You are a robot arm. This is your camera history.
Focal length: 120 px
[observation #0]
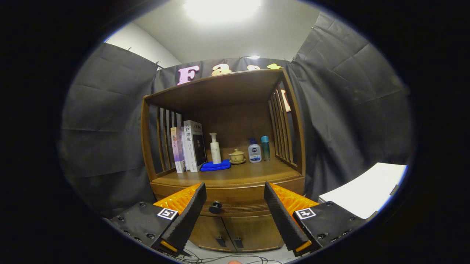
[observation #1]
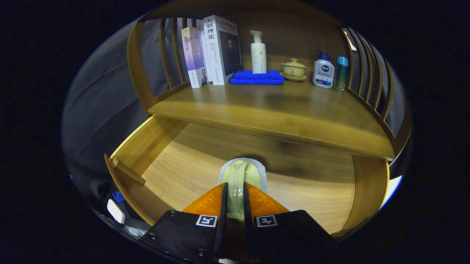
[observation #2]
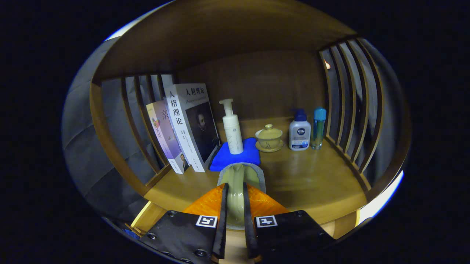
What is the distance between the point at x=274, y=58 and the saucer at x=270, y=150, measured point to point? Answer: roughly 0.341 meters
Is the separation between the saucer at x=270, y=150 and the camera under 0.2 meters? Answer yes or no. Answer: no
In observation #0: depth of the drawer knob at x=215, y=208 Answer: roughly 0.277 meters
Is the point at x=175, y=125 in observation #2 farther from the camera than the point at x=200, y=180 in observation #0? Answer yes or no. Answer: no
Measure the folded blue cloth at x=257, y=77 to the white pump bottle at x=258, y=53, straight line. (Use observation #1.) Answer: roughly 0.098 meters
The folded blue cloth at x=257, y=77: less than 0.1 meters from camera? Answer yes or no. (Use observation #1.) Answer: no
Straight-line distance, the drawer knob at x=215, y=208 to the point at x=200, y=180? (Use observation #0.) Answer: roughly 0.152 meters
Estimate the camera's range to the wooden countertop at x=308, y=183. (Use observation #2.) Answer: roughly 0.211 meters
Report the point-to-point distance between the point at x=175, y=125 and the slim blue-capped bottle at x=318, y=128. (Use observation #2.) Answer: roughly 0.384 meters
